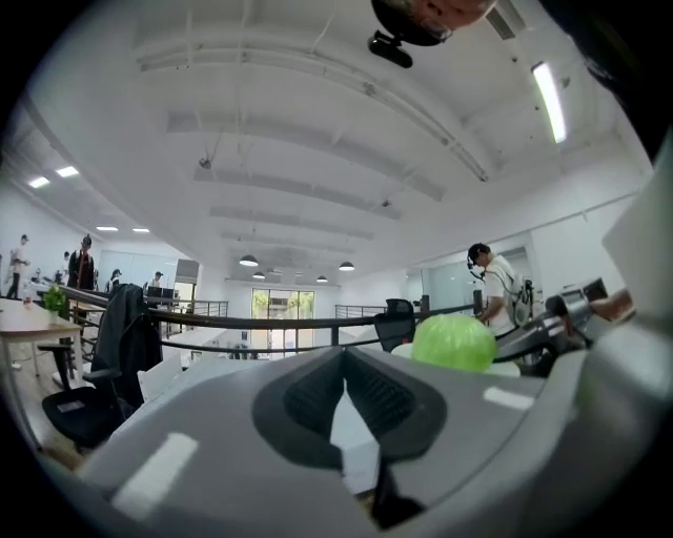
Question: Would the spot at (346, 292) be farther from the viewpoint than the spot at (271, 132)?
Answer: Yes

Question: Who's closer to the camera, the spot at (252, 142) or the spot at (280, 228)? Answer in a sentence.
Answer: Between the spot at (252, 142) and the spot at (280, 228), the one more in the foreground is the spot at (252, 142).

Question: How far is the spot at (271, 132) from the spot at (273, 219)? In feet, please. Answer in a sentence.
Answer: The spot at (273, 219) lies at a distance from the spot at (271, 132) of about 8.9 ft.

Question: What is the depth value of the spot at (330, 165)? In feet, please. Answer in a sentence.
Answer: The spot at (330, 165) has a depth from the camera of 9.2 ft.

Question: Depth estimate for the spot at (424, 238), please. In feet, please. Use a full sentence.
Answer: The camera's distance to the spot at (424, 238) comes out to 13.0 ft.

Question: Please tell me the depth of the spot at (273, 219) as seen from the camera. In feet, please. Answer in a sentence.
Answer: The spot at (273, 219) appears at a camera distance of 14.2 ft.

